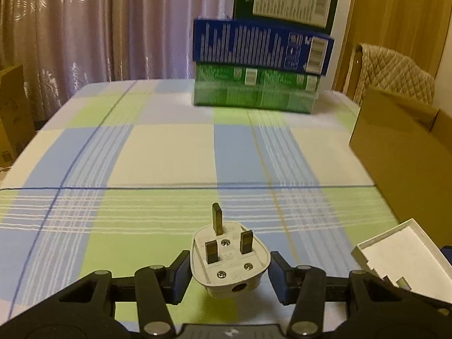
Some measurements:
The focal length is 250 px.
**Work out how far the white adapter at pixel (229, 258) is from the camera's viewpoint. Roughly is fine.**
around 0.14 m

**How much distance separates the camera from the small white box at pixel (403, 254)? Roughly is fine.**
around 0.16 m

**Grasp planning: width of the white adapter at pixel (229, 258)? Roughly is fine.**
around 0.05 m

